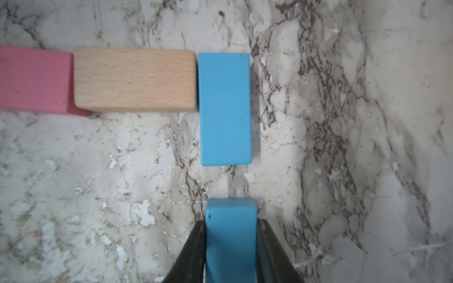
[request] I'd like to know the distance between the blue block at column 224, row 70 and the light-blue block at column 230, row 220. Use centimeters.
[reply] ~7.7 centimeters
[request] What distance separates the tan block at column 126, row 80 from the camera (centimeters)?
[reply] ~8.2 centimeters
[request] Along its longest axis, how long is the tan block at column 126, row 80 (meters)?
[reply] ~0.060 meters
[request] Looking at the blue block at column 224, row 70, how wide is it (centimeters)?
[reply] ~2.8 centimeters
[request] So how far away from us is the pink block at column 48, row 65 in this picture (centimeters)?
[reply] ~7.8 centimeters
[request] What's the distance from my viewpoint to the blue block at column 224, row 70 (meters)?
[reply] ~0.087 meters
